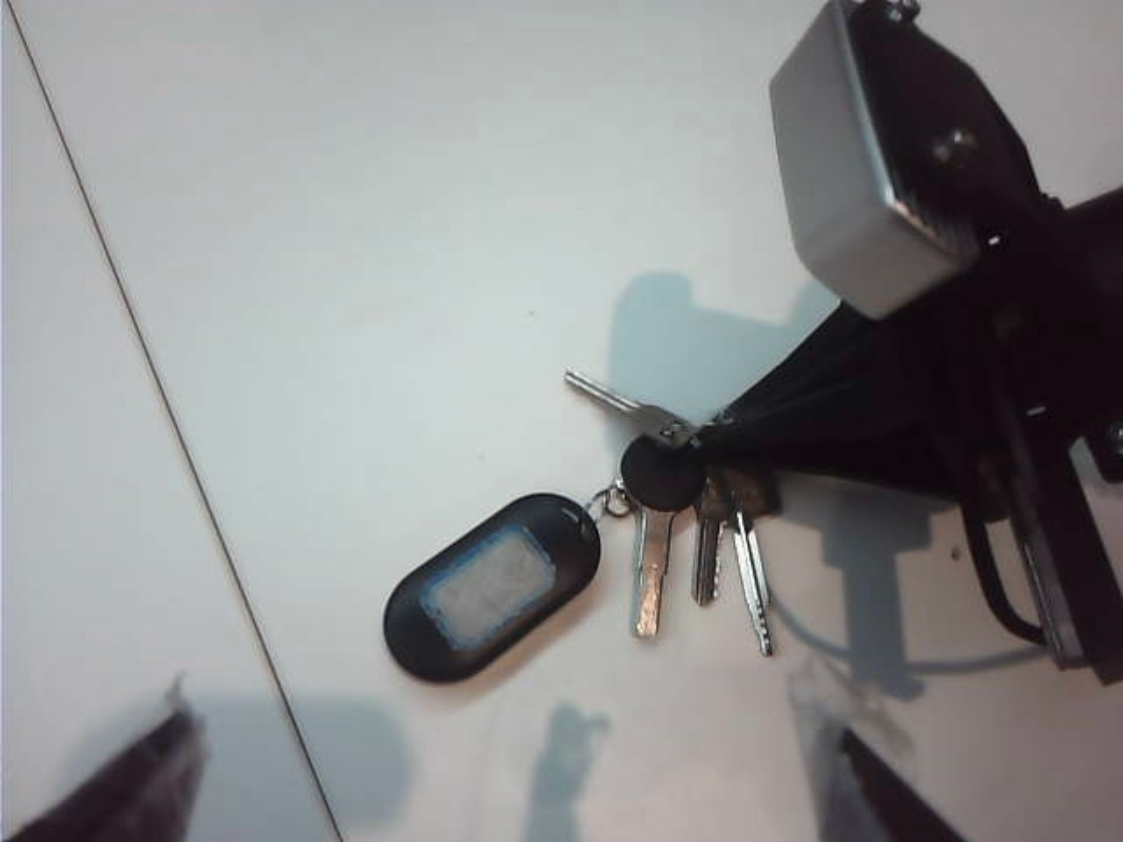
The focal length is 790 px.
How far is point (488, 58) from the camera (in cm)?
33.8
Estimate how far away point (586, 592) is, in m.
0.245
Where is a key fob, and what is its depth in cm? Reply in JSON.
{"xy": [469, 604], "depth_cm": 22.5}
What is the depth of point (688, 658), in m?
0.240
